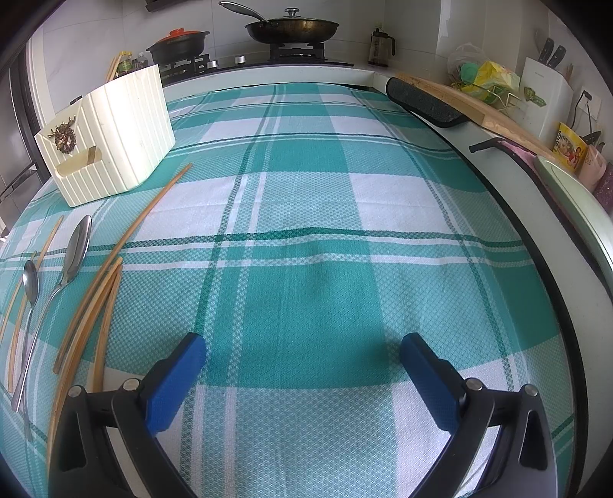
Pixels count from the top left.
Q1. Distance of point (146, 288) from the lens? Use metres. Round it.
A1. 0.13 metres

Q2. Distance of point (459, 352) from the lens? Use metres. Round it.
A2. 0.10 metres

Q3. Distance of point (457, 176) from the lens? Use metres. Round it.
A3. 0.22 metres

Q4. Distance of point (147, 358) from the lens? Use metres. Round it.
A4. 0.10 metres

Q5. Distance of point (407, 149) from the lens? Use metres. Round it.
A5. 0.24 metres

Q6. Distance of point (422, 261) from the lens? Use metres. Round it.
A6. 0.14 metres

